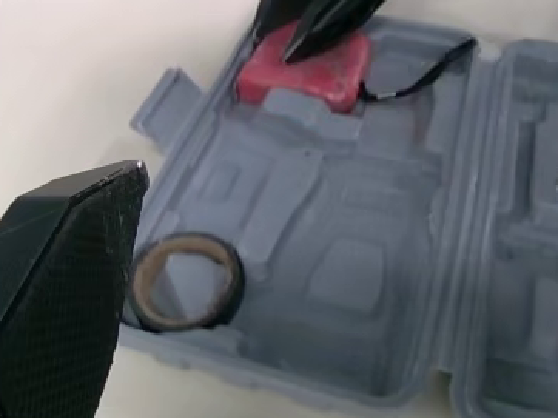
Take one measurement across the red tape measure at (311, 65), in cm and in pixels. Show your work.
Physical size ≈ 5.9 cm
Endpoints: (248, 60), (366, 71)
Apparent size = √((366 - 248)² + (71 - 60)²) = 119 px
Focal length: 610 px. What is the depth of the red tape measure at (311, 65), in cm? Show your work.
Distance from the camera = focal length × physical size / apparent size = 610 × 5.9 / 119 = 30.2 cm
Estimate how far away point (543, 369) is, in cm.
20.4
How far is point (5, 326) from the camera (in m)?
0.058
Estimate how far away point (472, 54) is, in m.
0.303
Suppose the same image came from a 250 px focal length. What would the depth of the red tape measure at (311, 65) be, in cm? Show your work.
Distance from the camera = focal length × physical size / apparent size = 250 × 5.9 / 119 = 12.4 cm
